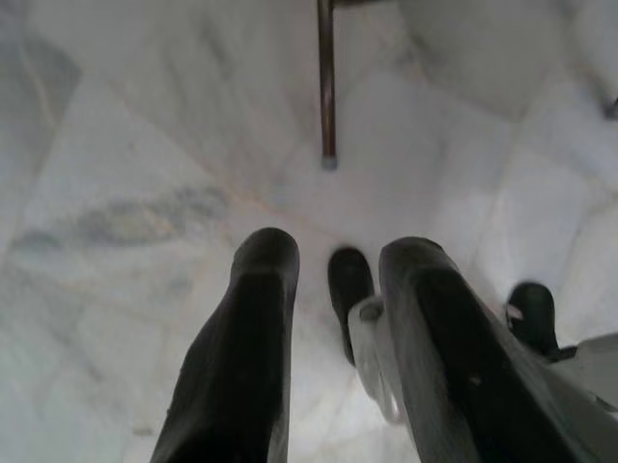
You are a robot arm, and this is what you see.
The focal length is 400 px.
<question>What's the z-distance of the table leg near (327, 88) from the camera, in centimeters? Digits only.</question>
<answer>54.3</answer>
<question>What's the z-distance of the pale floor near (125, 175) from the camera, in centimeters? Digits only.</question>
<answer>65.9</answer>
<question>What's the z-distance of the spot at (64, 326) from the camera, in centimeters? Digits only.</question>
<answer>64.9</answer>
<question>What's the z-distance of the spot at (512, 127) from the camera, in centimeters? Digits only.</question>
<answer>62.8</answer>
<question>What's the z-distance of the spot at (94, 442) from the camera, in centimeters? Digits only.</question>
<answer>64.7</answer>
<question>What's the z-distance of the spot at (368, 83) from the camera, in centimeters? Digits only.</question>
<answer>64.1</answer>
